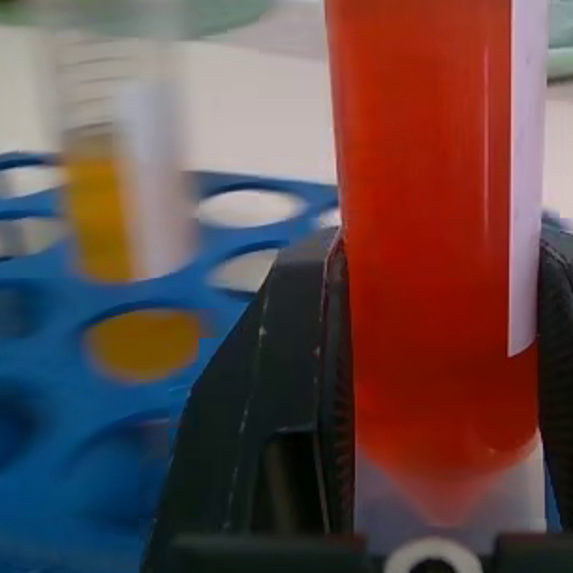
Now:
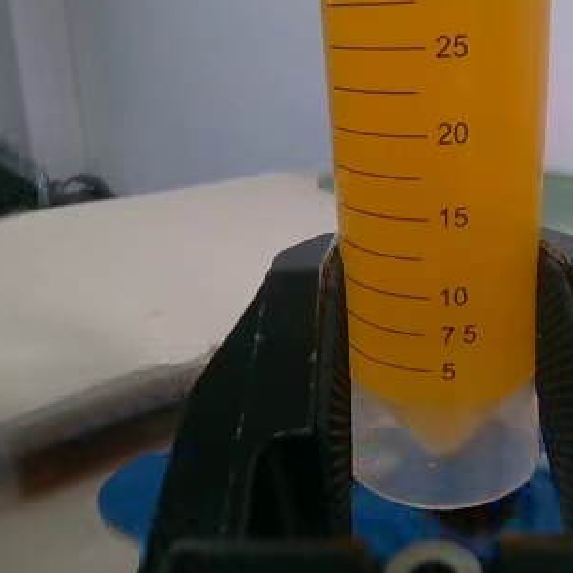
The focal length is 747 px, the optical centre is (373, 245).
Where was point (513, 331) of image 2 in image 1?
moved
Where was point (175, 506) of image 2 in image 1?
on the gripper
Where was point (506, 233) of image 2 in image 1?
moved
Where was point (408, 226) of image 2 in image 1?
moved
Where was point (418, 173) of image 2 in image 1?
moved
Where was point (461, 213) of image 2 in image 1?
moved
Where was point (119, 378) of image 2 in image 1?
out of view
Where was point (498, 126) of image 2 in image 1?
moved
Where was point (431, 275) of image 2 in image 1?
moved
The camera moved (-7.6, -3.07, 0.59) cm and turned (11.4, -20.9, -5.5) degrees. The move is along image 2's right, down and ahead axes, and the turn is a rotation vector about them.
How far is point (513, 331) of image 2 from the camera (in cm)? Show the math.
Same point in image 1: it moved, so can't triangulate
Depth by eye: about 9.6 cm
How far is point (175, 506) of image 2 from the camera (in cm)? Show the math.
Same point in image 1: it moves with the camera, so can't triangulate
Depth by eye: about 6.4 cm
